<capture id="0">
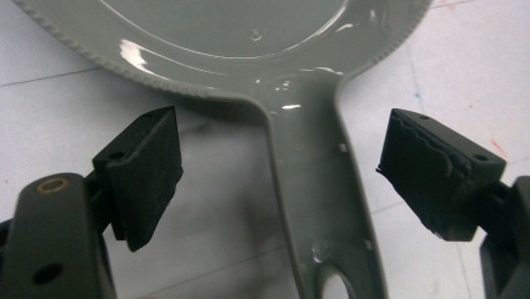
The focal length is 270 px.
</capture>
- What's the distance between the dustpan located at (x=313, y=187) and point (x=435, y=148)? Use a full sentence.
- The vector from the dustpan located at (x=313, y=187) to point (x=435, y=148) has a length of 3.9 cm.
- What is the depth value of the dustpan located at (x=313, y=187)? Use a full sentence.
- The z-distance from the camera to the dustpan located at (x=313, y=187) is 9.3 cm.
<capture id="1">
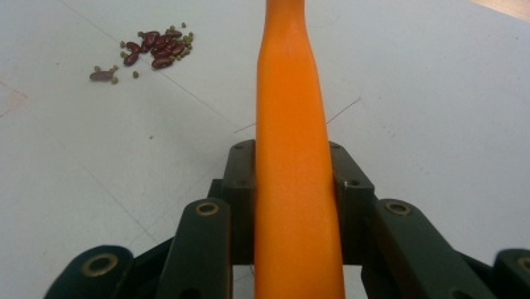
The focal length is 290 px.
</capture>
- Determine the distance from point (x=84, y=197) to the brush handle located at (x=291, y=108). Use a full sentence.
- A straight line from point (x=84, y=197) to the brush handle located at (x=291, y=108) would be 15.3 cm long.
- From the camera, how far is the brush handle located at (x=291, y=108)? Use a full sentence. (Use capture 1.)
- In camera coordinates, the brush handle located at (x=291, y=108) has a depth of 9.5 cm.
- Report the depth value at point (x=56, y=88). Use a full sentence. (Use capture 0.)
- Point (x=56, y=88) sits 10.3 cm from the camera.
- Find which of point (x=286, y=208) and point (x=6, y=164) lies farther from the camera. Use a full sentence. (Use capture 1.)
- Comparing point (x=6, y=164) and point (x=286, y=208), the more distant object is point (x=6, y=164).
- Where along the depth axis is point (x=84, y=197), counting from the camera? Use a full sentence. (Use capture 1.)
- Along the camera's viewing axis, point (x=84, y=197) is 17.7 cm out.
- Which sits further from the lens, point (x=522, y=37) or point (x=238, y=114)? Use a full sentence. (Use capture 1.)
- Of point (x=238, y=114) and point (x=522, y=37), the more remote from the camera is point (x=522, y=37).
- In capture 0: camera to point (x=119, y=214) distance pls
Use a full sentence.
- In camera coordinates, point (x=119, y=214) has a depth of 7.1 cm.
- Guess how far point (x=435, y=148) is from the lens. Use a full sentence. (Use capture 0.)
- Point (x=435, y=148) sits 7.8 cm from the camera.
